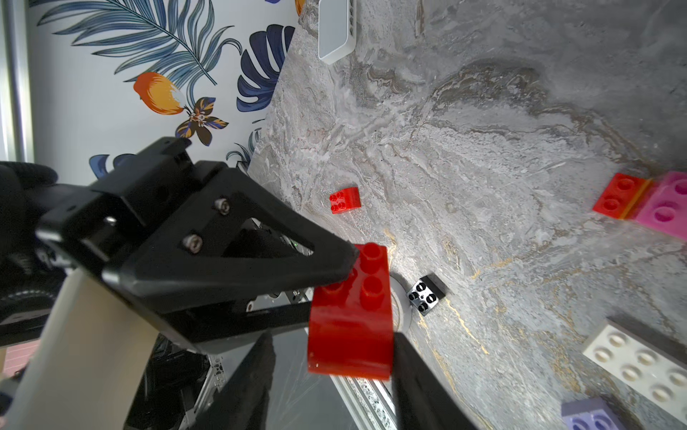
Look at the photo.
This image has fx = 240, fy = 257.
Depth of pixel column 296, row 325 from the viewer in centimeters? roughly 11.9 cm
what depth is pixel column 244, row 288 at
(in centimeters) roughly 8.9 cm
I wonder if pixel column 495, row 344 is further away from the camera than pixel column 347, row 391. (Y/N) N
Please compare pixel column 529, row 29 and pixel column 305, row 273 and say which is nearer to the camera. pixel column 305, row 273
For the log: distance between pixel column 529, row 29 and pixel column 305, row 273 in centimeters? roughly 32.3 cm
